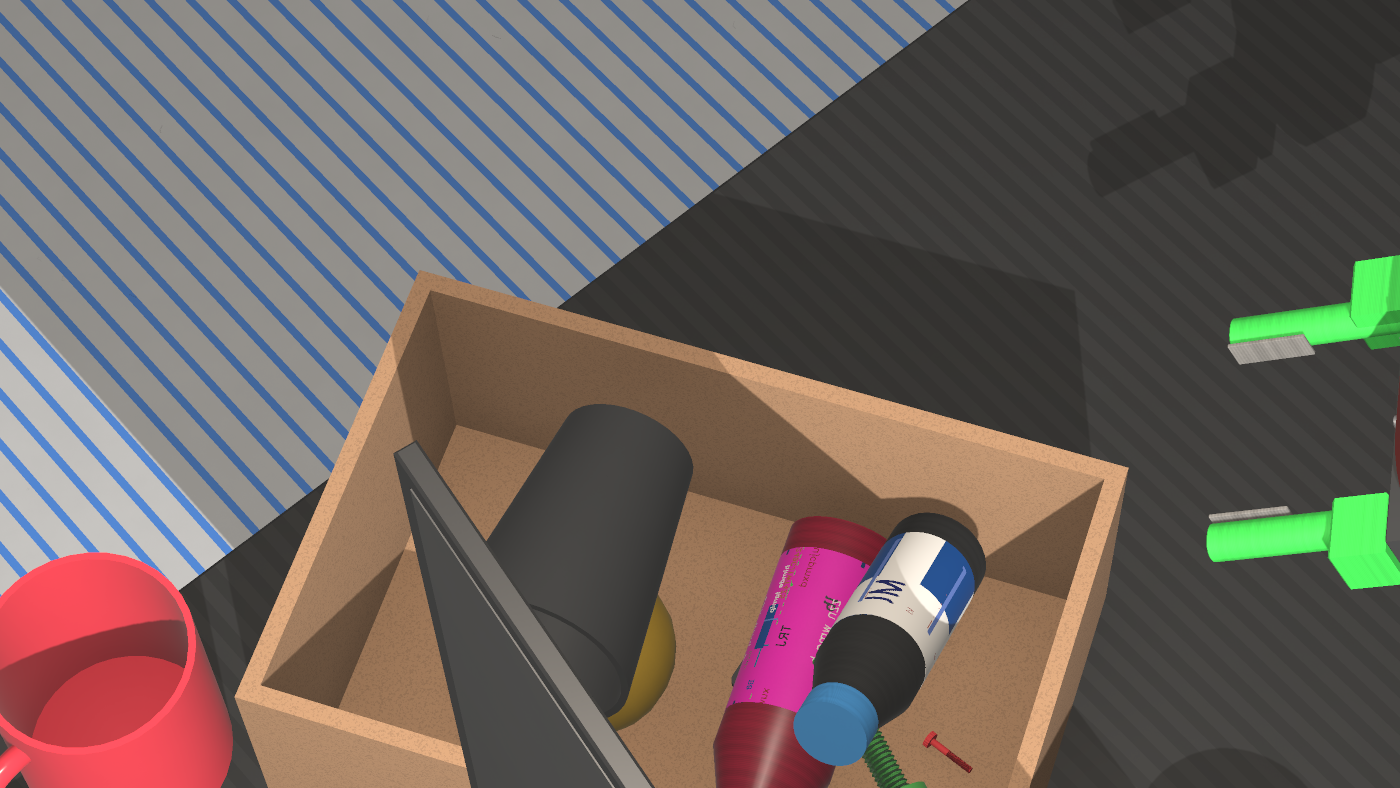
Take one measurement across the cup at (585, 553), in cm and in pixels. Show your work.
True size ≈ 6.8 cm
Edge pixels: (495, 527), (662, 576)
Apparent size = sqrt((662 - 495)^2 + (576 - 527)^2) = 174 px
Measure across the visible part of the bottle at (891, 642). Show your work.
True size ≈ 4.1 cm
Edge pixels: (841, 612), (931, 666)
Apparent size = sqrt((931 - 841)^2 + (666 - 612)^2) = 105 px
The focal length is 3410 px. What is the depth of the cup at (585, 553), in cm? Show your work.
Distance = focal length * true size / apparent size = 3410 * 6.8 / 174 = 133.3 cm
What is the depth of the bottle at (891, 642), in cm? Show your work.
Distance = focal length * true size / apparent size = 3410 * 4.1 / 105 = 133.2 cm
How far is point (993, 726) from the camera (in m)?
1.420
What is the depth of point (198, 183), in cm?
260.1
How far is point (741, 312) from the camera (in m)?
1.522
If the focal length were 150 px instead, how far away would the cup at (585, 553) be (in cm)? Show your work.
Distance = focal length * true size / apparent size = 150 * 6.8 / 174 = 5.9 cm
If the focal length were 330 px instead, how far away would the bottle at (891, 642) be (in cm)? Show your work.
Distance = focal length * true size / apparent size = 330 * 4.1 / 105 = 12.9 cm
